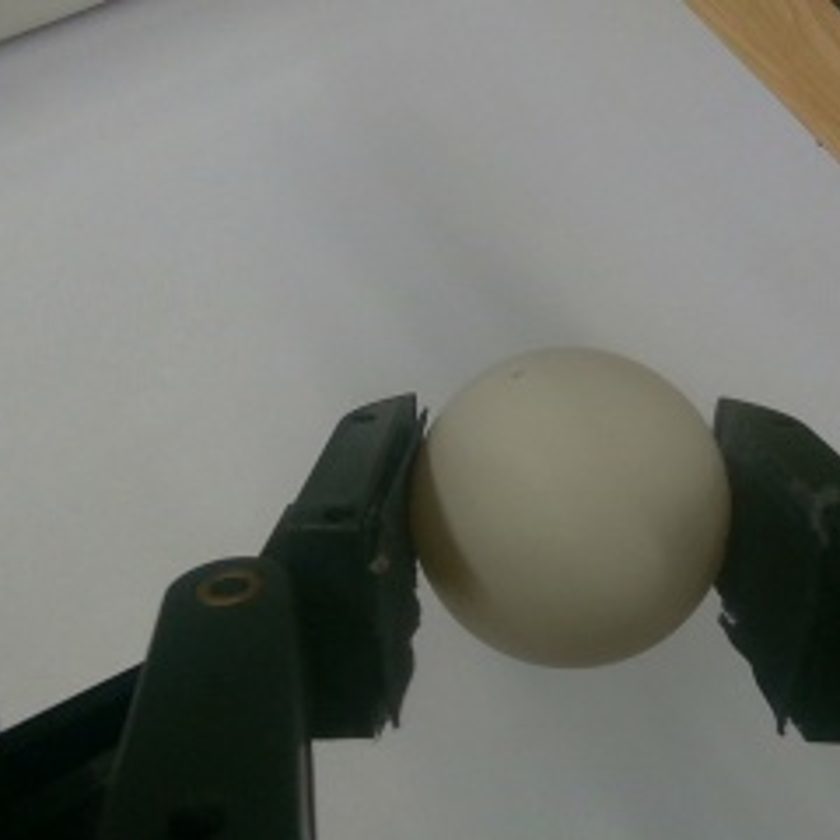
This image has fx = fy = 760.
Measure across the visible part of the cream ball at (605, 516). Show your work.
Real size ≈ 3.7 cm
Edge pixels: (417, 469), (719, 545)
Size in the image = √((719 - 417)² + (545 - 469)²) = 311 px
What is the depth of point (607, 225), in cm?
31.7
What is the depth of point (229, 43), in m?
0.317
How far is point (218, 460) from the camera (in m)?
0.260
